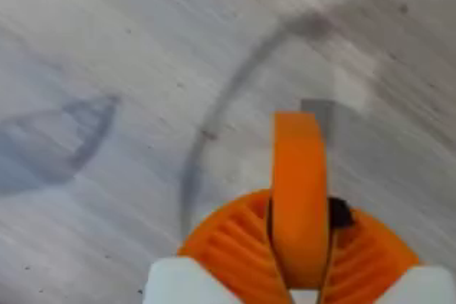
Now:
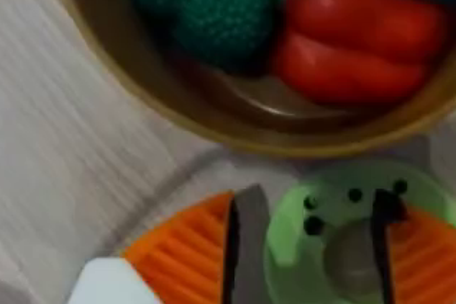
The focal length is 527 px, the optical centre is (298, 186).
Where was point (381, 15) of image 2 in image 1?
out of view
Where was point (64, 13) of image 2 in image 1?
out of view
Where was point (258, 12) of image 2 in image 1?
out of view
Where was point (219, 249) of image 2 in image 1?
on the gripper
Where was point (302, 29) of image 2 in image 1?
out of view
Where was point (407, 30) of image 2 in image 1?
out of view
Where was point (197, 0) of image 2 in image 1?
out of view
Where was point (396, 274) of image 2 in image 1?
on the gripper
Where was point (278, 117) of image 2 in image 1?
out of view
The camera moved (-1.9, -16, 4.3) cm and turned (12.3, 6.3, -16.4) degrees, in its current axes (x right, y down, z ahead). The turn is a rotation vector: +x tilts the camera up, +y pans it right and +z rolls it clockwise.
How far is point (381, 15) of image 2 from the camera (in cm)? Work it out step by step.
Match in image 1: out of view, so can't triangulate
Estimated depth ≈ 17.1 cm
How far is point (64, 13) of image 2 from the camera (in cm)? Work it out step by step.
Match in image 1: out of view, so can't triangulate
Estimated depth ≈ 24.0 cm
